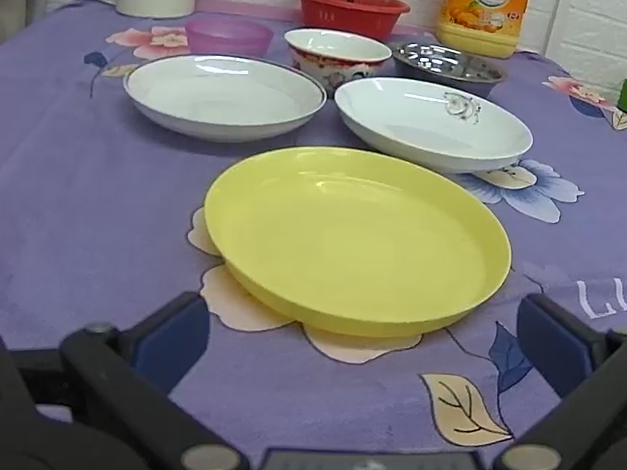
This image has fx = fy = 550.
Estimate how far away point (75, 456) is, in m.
0.054
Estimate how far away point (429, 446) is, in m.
0.203
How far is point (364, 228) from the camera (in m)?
0.348
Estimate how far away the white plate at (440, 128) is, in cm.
48.5
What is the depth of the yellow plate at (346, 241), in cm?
31.7
